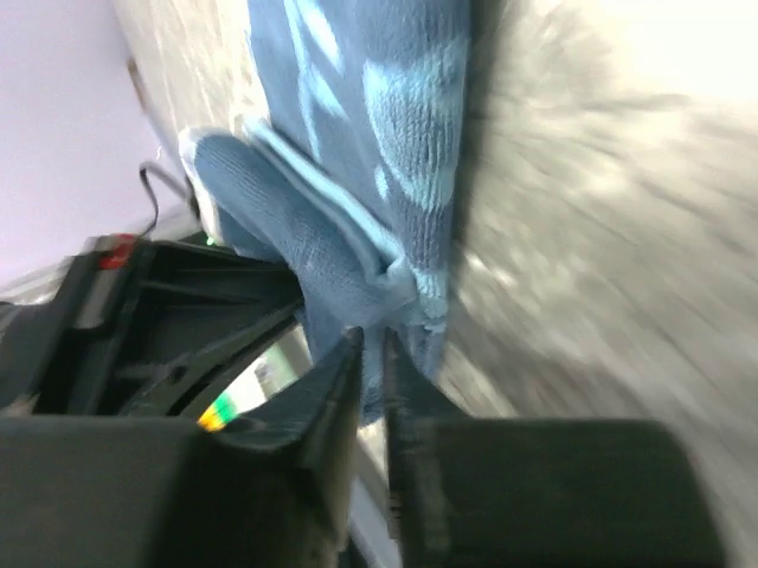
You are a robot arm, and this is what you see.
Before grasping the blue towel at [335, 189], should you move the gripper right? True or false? False
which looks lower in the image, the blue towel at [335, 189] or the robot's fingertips The robot's fingertips
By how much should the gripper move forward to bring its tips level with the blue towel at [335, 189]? Approximately 2.1 in
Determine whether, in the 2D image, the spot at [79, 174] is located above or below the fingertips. Above
